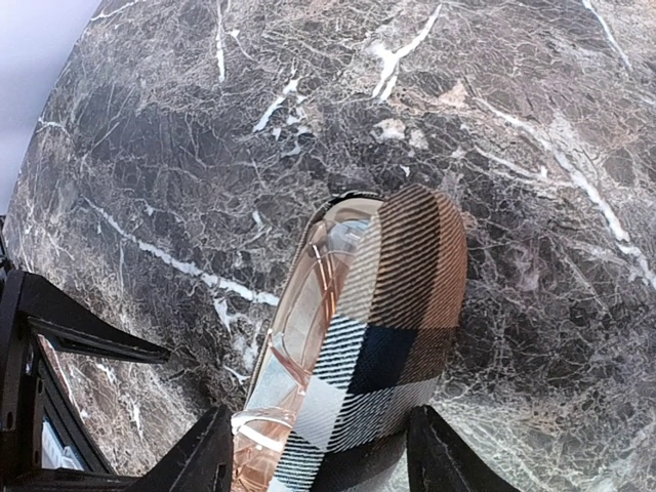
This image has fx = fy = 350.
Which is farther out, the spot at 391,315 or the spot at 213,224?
The spot at 213,224.
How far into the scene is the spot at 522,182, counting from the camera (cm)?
13.2 centimetres.
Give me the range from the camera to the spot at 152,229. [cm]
22.2 centimetres.
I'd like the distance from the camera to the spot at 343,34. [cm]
17.6 centimetres.
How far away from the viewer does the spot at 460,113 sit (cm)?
14.6 centimetres.
